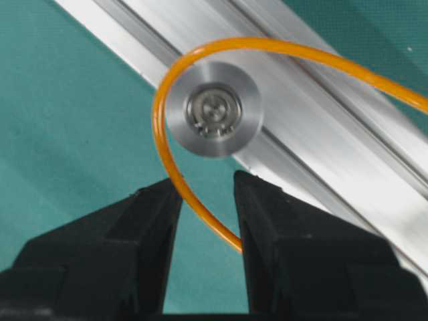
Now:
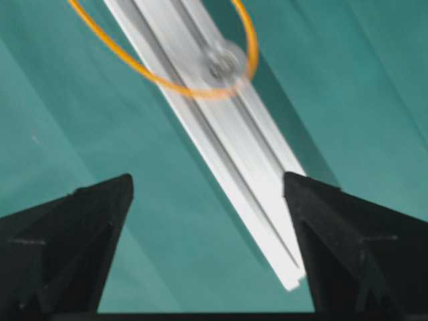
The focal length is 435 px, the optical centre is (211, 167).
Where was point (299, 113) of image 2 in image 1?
out of view
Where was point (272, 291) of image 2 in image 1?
out of view
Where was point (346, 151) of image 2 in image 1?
out of view
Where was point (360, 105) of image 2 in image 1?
out of view
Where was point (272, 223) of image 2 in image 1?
out of view
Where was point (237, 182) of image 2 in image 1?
out of view
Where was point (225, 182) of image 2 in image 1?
out of view
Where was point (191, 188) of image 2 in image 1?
out of view
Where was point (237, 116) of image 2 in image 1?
out of view
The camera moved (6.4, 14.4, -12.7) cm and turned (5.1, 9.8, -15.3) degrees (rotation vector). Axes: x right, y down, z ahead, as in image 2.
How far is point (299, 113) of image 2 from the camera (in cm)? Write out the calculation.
Same point in image 1: out of view, so can't triangulate
Estimated depth ≈ 35.6 cm
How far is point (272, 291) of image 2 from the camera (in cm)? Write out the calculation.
Same point in image 1: out of view, so can't triangulate
Estimated depth ≈ 37.9 cm
